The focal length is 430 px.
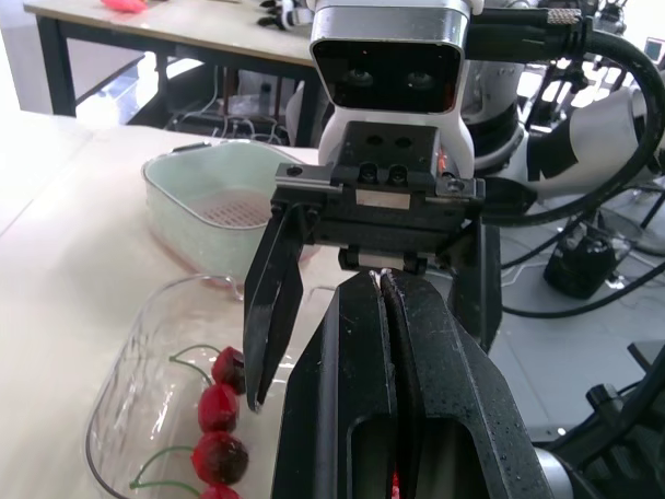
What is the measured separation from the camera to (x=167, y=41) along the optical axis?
1016 mm

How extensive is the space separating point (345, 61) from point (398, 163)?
3.8 centimetres

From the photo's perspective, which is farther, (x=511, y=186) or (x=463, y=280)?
(x=511, y=186)

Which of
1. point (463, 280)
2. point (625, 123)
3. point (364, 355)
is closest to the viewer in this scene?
point (364, 355)

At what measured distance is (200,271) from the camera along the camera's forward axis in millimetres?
378

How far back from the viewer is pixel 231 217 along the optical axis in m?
0.451

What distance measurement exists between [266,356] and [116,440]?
7.15 inches

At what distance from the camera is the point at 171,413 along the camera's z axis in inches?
11.01

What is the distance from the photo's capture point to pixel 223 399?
266 millimetres

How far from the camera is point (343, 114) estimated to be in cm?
16.6

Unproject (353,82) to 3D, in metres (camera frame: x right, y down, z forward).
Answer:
(0.007, -0.057, 0.146)

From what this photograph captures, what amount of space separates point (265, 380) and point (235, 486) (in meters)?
0.152

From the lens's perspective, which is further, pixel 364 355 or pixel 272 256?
pixel 272 256

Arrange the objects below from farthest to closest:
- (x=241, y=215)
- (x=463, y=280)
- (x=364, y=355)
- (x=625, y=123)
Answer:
(x=241, y=215), (x=625, y=123), (x=463, y=280), (x=364, y=355)

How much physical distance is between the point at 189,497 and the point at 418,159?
22.0cm

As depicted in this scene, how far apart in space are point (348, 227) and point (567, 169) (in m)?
0.208

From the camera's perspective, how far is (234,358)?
293mm

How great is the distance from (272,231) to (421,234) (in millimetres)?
54

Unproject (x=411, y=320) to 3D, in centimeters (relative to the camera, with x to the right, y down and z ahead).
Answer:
(1.3, 1.1, 6.9)

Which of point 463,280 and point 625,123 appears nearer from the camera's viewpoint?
point 463,280

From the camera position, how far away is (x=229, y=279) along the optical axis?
373 millimetres

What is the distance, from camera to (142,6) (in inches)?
43.79

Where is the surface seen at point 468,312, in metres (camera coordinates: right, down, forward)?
(0.042, 0.019, 0.131)
